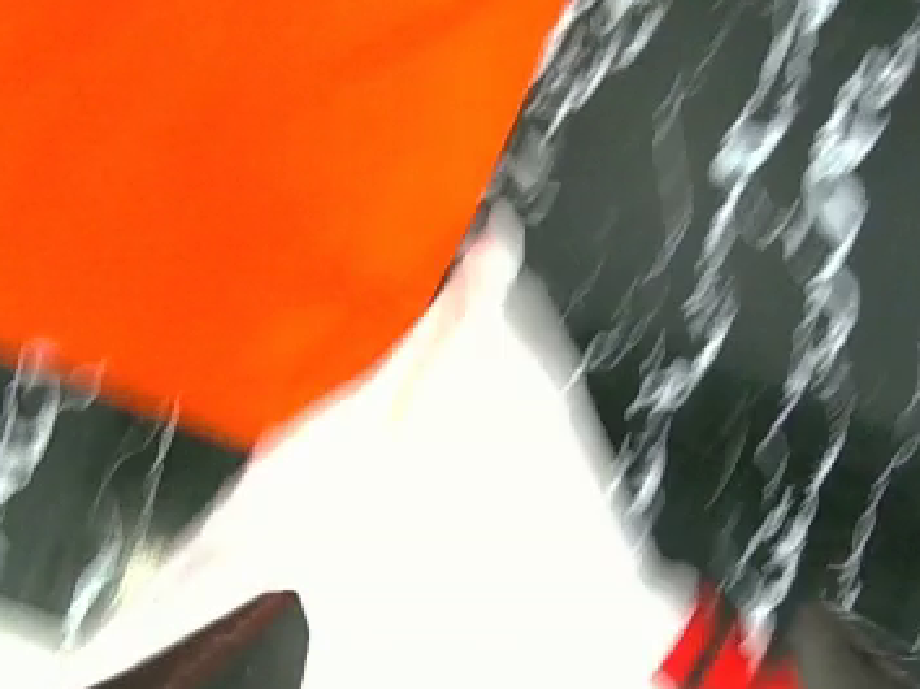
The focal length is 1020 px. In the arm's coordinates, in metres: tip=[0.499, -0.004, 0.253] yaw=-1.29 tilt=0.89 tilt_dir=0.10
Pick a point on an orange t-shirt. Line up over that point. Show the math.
Orange t-shirt: at (170, 118)
Where the gripper would land: (418, 544)
Gap right in the picture ~ -0.086 m
Gap up in the picture ~ 0.145 m
Picture right, in the arm's axes = (cos(yaw), sin(yaw)) = (cos(-1.29), sin(-1.29)) = (0.277, -0.961)
Picture up, in the arm's axes = (-sin(yaw), cos(yaw)) = (0.961, 0.277)
Move = gap right * picture right + gap up * picture up = -0.086 * (0.277, -0.961) + 0.145 * (0.961, 0.277) = (0.116, 0.123) m
New position = tip + move = (0.499, -0.004) + (0.116, 0.123) = (0.615, 0.119) m
Length of the move = sqrt(0.116**2 + 0.123**2) = 0.169 m
Lined up to begin with (within 0.02 m)? 0.169 >= 0.02, so no
